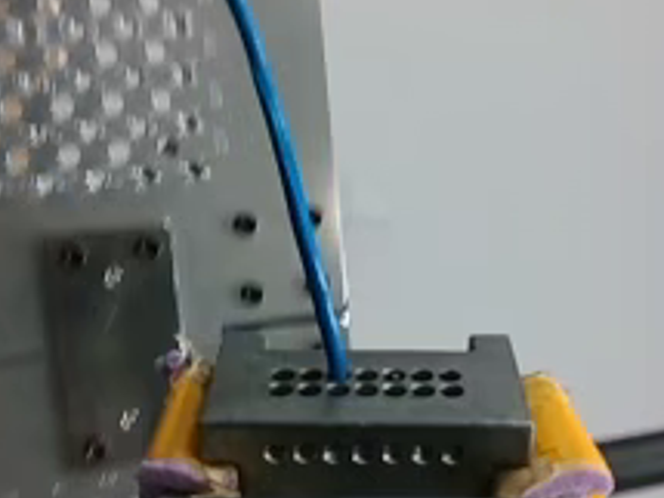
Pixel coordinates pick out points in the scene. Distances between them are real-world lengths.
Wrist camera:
distance the spot at pixel <50, 214> to the spot at pixel <341, 267>: 12.5 centimeters
depth of the spot at pixel <180, 190>: 39.8 centimeters
camera depth of the spot at pixel <26, 91>: 38.1 centimeters
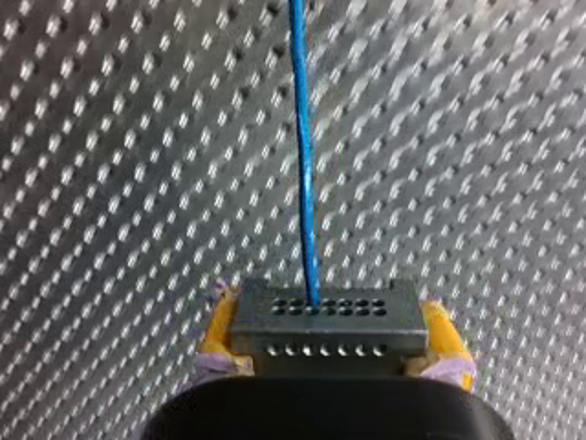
distance the spot at pixel <68, 52> to the spot at pixel <154, 277>: 14.1 centimeters
depth of the spot at pixel <154, 277>: 35.0 centimeters
camera depth of the spot at pixel <129, 308>: 36.4 centimeters
